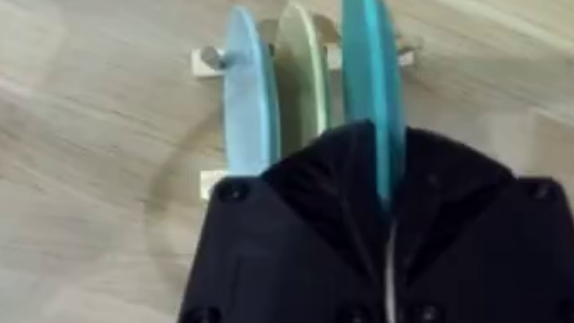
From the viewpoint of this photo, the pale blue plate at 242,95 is 12.4 inches away.
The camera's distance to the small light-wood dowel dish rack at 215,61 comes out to 12.7 inches.
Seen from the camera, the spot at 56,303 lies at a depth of 14.6 inches.
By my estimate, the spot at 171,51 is 14.3 inches from the camera.
